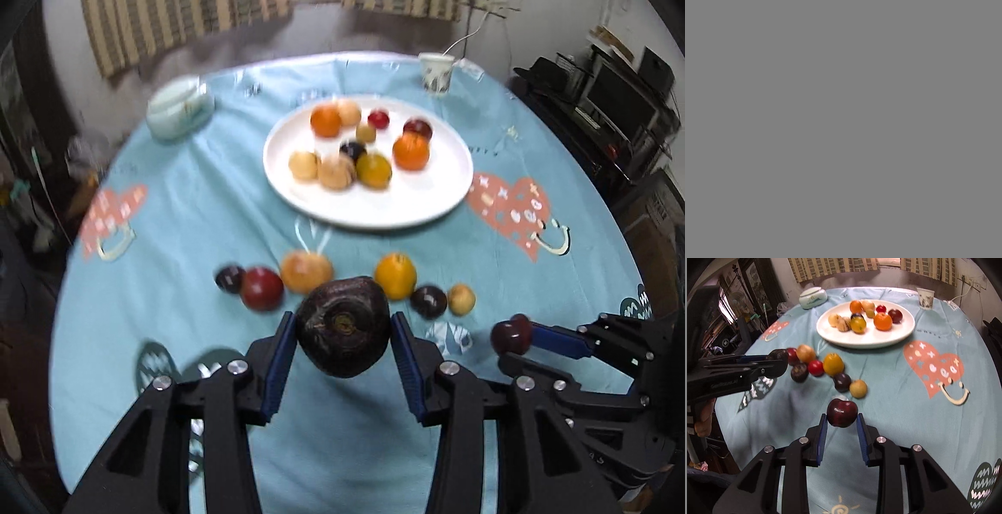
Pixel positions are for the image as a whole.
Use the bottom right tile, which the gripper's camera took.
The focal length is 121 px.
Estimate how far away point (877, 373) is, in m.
0.20
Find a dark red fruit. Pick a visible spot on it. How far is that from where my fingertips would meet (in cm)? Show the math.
Where the fingertips would meet: pixel (843, 420), depth ≈ 12.9 cm
Dark red fruit: pixel (842, 412), depth ≈ 11.0 cm
Ahead = object depth - fingertip depth = 11.0 - 12.9 = -1.9 cm
Right of the fingertips ≈ -0.2 cm
Down from the fingertips ≈ -1.2 cm
Straight-line distance = √(ahead² + right² + down²) = √((-1.9)² + (-0.2)² + (-1.2)²) = 2.3 cm
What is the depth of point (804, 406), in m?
0.20
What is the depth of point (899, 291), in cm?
40.8
